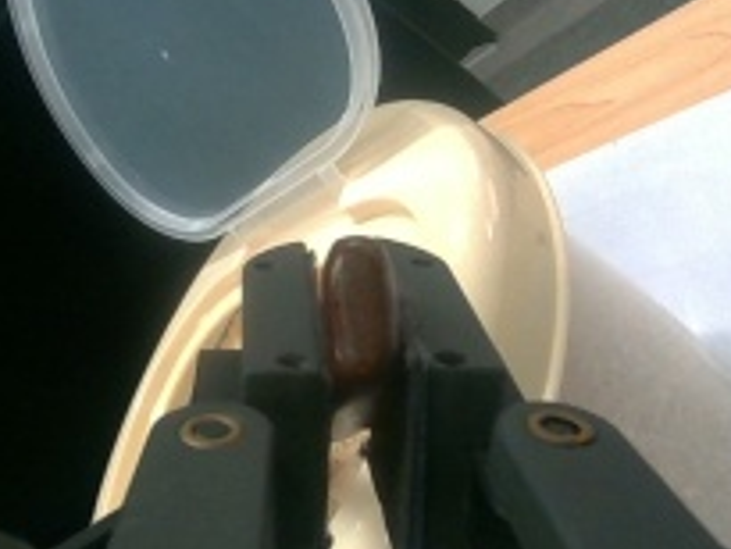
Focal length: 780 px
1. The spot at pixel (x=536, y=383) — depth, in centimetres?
Approximately 15.9 cm.
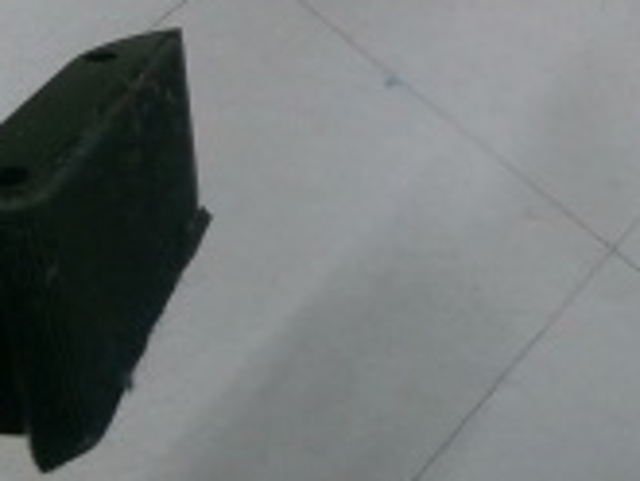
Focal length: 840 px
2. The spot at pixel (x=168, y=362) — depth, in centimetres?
Approximately 14.0 cm.
